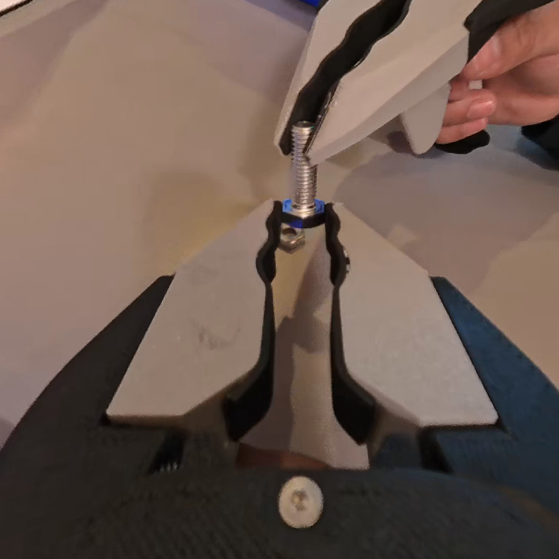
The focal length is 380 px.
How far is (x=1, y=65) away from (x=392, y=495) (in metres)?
0.341

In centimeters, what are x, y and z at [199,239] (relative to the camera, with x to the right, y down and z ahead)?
(-4.4, -2.4, 21.4)

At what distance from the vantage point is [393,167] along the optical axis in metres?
0.244

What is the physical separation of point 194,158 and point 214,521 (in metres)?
0.220

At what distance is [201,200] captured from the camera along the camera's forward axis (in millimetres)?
225

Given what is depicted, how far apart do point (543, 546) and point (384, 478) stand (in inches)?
0.77

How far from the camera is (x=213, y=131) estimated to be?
0.247 meters

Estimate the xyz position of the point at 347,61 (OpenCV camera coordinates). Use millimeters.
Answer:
(26, -83, 133)

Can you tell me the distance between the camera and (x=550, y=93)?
0.616 feet

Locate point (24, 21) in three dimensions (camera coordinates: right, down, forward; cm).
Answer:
(-19.3, -19.8, 27.9)

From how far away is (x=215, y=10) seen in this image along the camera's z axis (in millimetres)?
301

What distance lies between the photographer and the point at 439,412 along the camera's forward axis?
0.066 metres

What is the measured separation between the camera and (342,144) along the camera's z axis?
4.79 inches

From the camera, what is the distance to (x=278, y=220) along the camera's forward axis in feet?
0.414

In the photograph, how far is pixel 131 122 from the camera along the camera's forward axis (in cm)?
24.6
